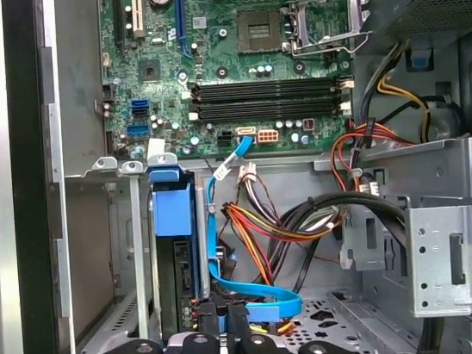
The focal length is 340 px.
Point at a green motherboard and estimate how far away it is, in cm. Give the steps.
Location: (199, 74)
Opposite edges: (102, 69), (351, 66)
Size in the image = √((351 - 102)² + (69 - 66)²) = 249 px
Actual size ≈ 24.2 cm
Depth = focal length · actual size / size in the image = 340 · 24.2 / 249 = 33.0 cm
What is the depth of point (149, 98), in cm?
33.5
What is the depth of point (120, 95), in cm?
33.7
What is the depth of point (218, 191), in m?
0.341
